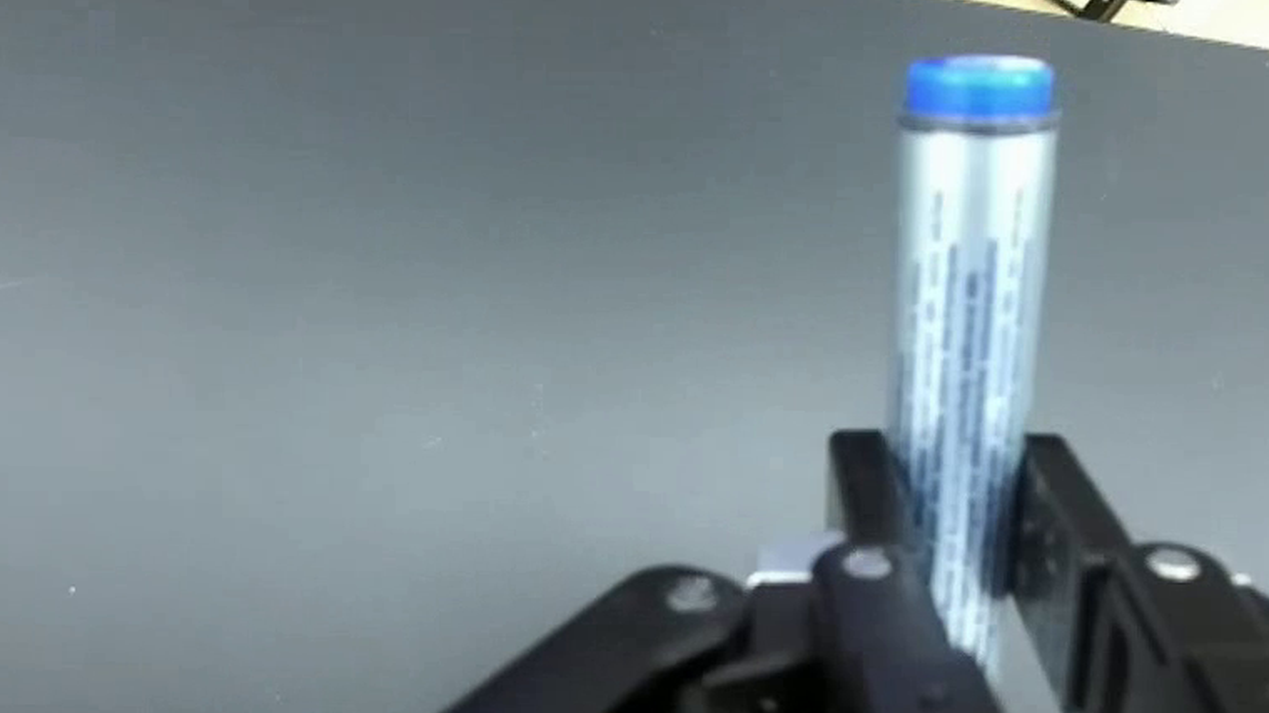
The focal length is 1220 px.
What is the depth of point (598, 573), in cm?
35.9
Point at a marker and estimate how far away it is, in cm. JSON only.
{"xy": [974, 289], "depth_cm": 15.2}
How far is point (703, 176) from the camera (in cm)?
39.5
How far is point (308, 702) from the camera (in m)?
0.341
